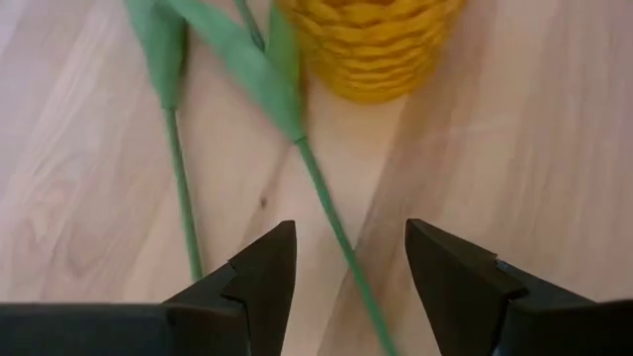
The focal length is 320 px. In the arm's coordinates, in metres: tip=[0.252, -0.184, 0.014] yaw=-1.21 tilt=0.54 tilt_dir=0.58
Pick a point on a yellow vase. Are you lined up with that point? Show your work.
Yellow vase: pixel (370, 40)
Going straight down, the gripper lands at: (352, 237)
Offset right in the image ≈ 0.008 m
Offset up in the image ≈ 0.058 m
Image right, in the arm's axes = (cos(yaw), sin(yaw)) = (cos(-1.21), sin(-1.21)) = (0.353, -0.936)
Image up, in the arm's axes = (-sin(yaw), cos(yaw)) = (0.936, 0.353)
Move = offset right · image right + offset up · image up = 0.008 · (0.353, -0.936) + 0.058 · (0.936, 0.353) = (0.057, 0.013) m
Goal = tip + move = (0.252, -0.184) + (0.057, 0.013) = (0.309, -0.171) m
Distance to move = √(0.057² + 0.013²) = 0.058 m
Lined up (within 0.02 m)? 0.058 ≥ 0.02, so no
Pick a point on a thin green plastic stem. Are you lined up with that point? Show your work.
Thin green plastic stem: pixel (302, 143)
Going straight down, the gripper lands at: (352, 237)
Offset right in the image ≈ -0.023 m
Offset up in the image ≈ 0.044 m
Image right, in the arm's axes = (cos(yaw), sin(yaw)) = (cos(-1.21), sin(-1.21)) = (0.353, -0.936)
Image up, in the arm's axes = (-sin(yaw), cos(yaw)) = (0.936, 0.353)
Move = offset right · image right + offset up · image up = -0.023 · (0.353, -0.936) + 0.044 · (0.936, 0.353) = (0.033, 0.037) m
Goal = tip + move = (0.252, -0.184) + (0.033, 0.037) = (0.285, -0.147) m
Distance to move = √(0.033² + 0.037²) = 0.050 m
Lined up (within 0.02 m)? 0.050 ≥ 0.02, so no
